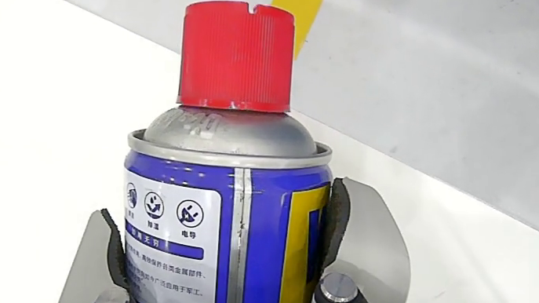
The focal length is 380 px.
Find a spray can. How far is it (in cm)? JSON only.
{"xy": [227, 184], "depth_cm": 9.1}
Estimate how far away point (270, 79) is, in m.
0.101
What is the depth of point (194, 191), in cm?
9.1
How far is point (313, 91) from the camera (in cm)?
85.0
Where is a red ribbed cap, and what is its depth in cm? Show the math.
Location: (237, 51)
Edges: (181, 51), (291, 59)
Span in pixels = sqrt((291 - 181)^2 + (59 - 51)^2) = 110 px
Physical span: about 3.0 cm
Distance = focal length * physical span / span in pixels = 380 * 3.0 / 110 = 10.4 cm
